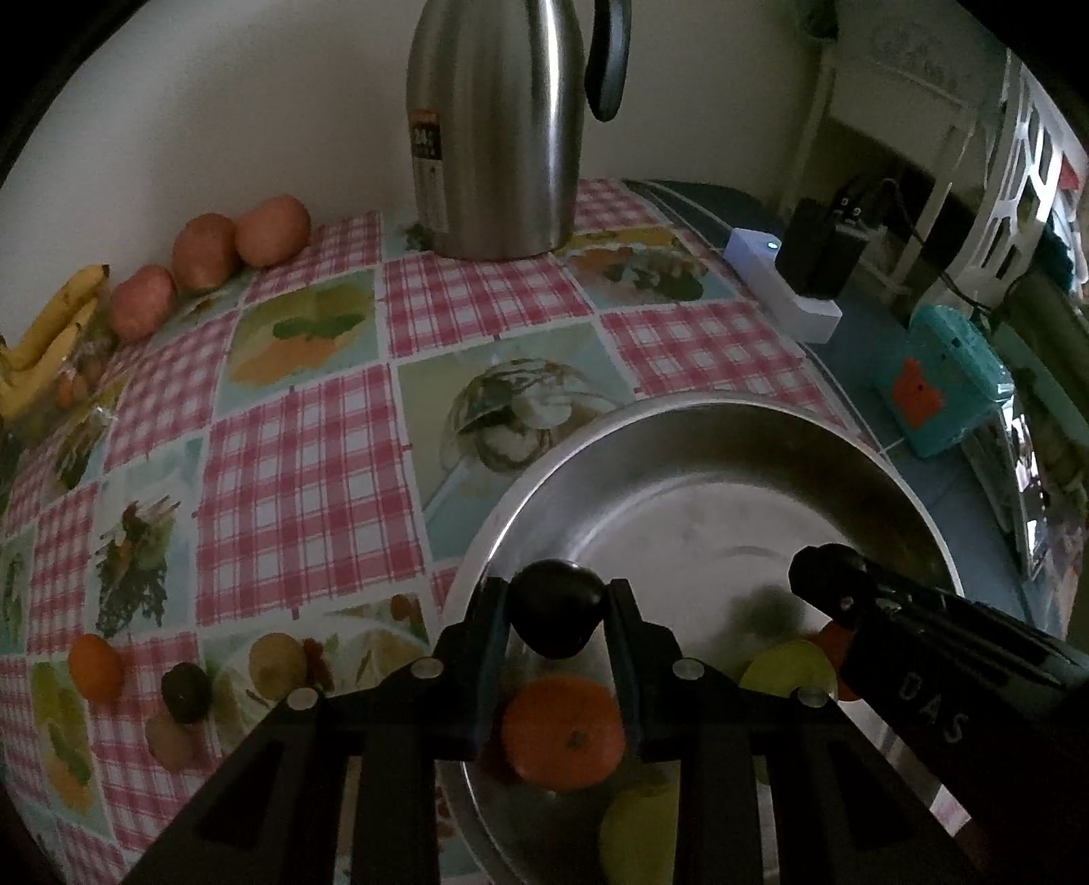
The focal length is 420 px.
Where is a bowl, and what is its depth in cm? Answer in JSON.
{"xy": [680, 423], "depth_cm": 17.0}
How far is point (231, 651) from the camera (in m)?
0.134
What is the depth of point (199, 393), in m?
0.204
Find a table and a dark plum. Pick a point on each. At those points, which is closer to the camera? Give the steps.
Table: pixel (299, 476), depth ≈ 18.0 cm
Dark plum: pixel (553, 610), depth ≈ 11.0 cm
Compare the depths: 11.0 < 18.0
Answer: dark plum
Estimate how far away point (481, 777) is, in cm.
10.2
